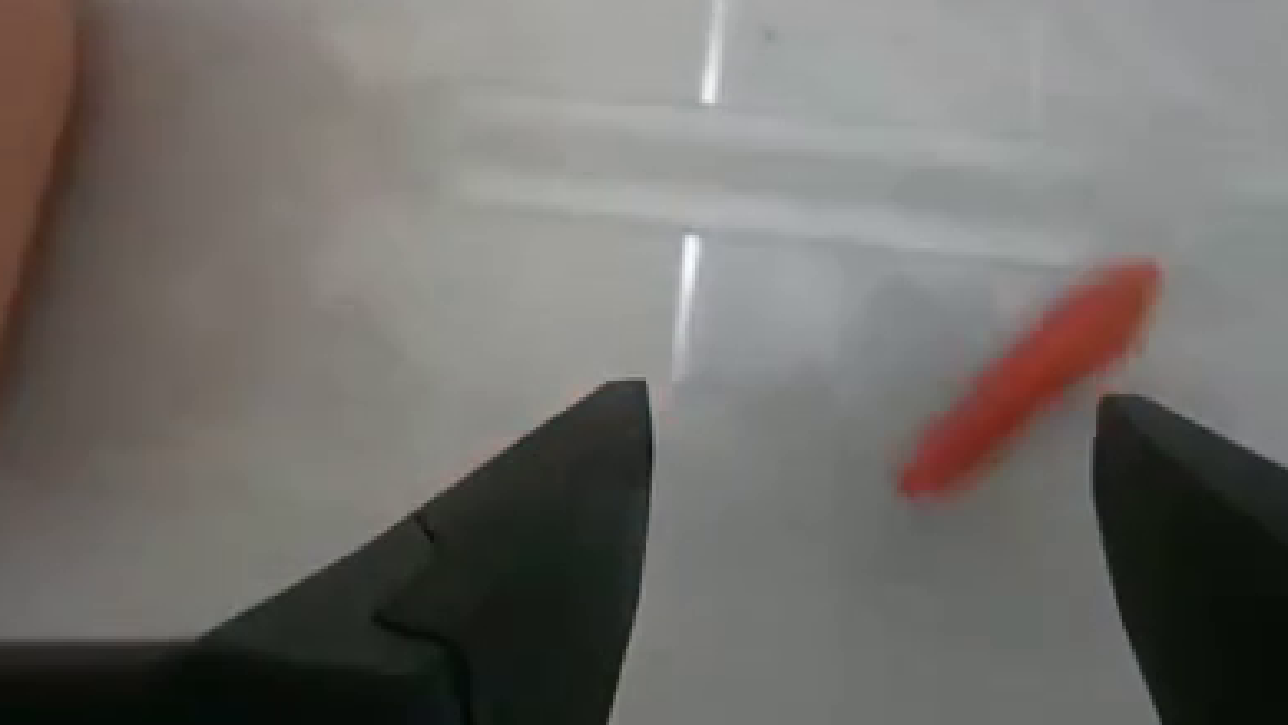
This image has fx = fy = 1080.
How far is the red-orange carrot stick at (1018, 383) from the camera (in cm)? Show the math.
Actual span ~ 5.9 cm
Edge pixels: (902, 475), (1159, 272)
Span in the image = sqrt((1159 - 902)**2 + (475 - 272)**2) = 328 px
Distance from the camera = focal length * actual span / span in the image = 1080 * 5.9 / 328 = 19.4 cm
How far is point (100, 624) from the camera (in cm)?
21.1
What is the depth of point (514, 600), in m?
0.07
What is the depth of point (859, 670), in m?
0.19
